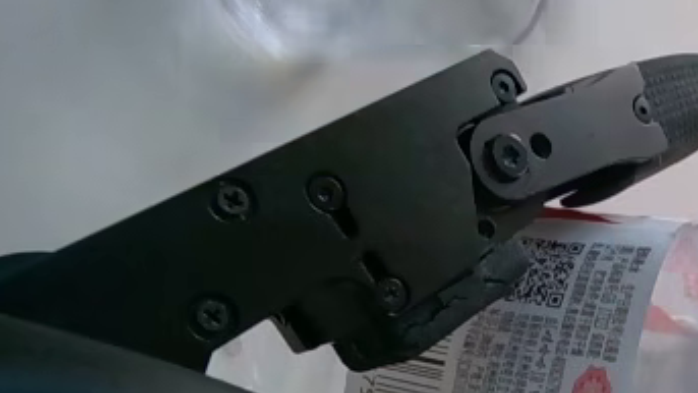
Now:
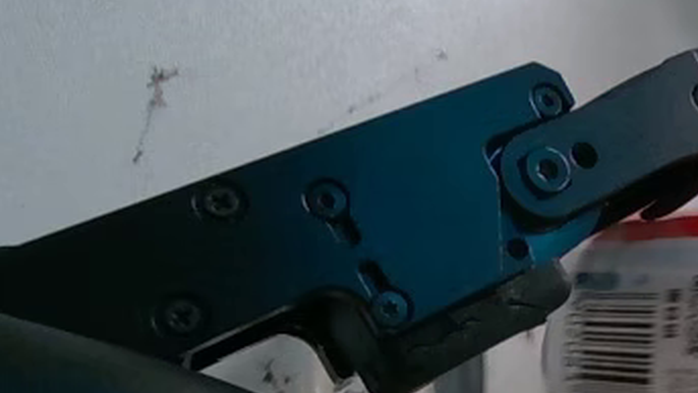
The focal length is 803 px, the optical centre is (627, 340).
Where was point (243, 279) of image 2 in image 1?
on the gripper
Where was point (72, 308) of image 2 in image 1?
on the gripper
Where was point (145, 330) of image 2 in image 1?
on the gripper
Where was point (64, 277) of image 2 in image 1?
on the gripper
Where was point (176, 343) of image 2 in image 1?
on the gripper
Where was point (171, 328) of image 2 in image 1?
on the gripper
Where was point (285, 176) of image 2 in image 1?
on the gripper
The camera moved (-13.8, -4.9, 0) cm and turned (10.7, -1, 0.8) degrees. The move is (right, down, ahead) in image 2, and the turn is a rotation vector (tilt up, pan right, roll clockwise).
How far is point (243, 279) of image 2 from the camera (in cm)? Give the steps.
Same point in image 1: it moves with the camera, so can't triangulate
Depth by eye ≈ 7.3 cm
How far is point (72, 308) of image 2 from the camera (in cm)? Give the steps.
Same point in image 1: it moves with the camera, so can't triangulate
Depth by eye ≈ 6.7 cm
